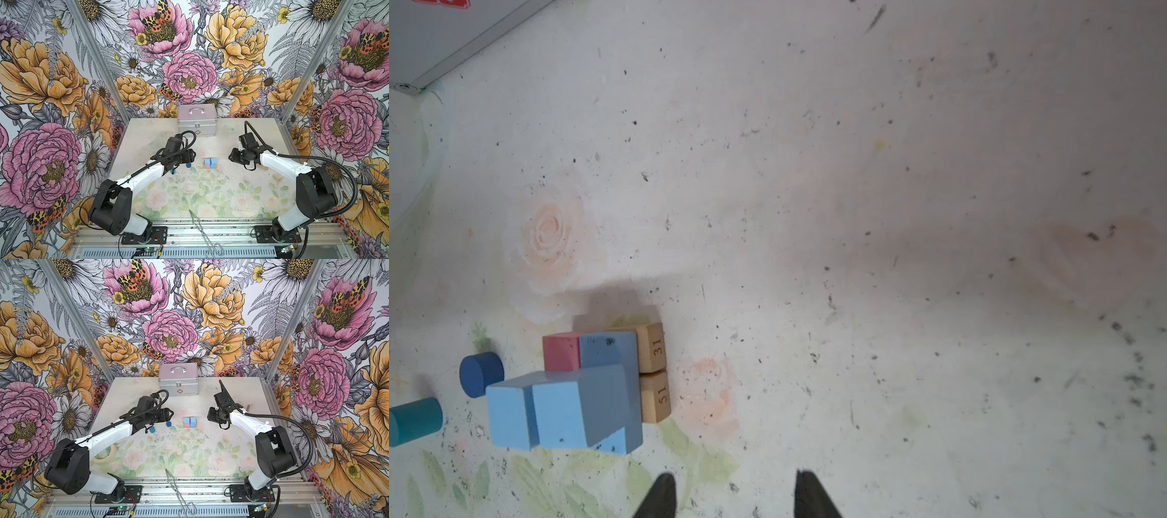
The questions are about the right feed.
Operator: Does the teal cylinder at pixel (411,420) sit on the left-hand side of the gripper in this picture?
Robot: yep
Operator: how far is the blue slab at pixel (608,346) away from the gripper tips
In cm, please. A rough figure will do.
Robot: 11cm
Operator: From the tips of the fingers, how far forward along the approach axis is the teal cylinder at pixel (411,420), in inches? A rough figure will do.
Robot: 6in
